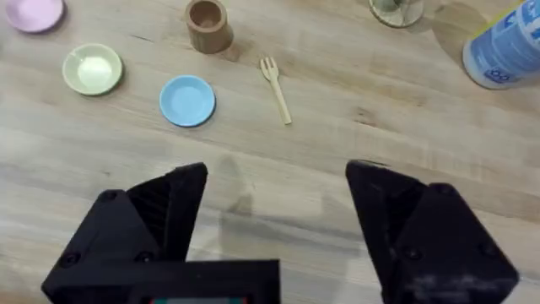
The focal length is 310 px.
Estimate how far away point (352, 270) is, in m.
0.440
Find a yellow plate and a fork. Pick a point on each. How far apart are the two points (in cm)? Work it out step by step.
Yellow plate: at (93, 63), depth ≈ 45.1 cm
Fork: at (268, 67), depth ≈ 48.4 cm
Difference across the image ≈ 25.6 cm
Depth difference = 48.4 − 45.1 = 3.3 cm
Distance = √(difference across the image² + depth difference²) = √(25.6² + 3.3²) = 25.8 cm
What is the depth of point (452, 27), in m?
0.556
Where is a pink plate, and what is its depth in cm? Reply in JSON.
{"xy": [35, 15], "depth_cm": 45.3}
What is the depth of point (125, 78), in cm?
45.6
